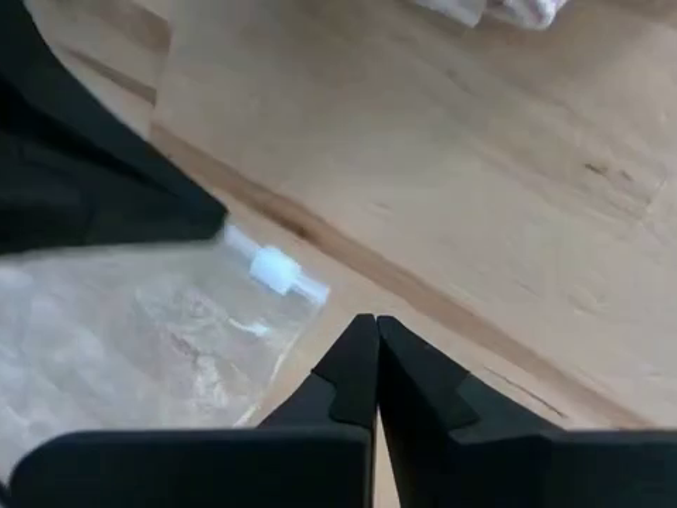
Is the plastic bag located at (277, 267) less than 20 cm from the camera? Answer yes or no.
Yes.

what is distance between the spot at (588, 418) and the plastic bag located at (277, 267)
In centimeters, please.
10.1 cm or so.

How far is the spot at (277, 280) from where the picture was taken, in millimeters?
Maybe 152 mm.

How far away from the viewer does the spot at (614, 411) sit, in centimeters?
Somewhere near 12.1 cm.

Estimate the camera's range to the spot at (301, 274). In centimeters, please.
Depth: 14.8 cm.

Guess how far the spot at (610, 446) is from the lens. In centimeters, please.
It's 3.5 cm away.

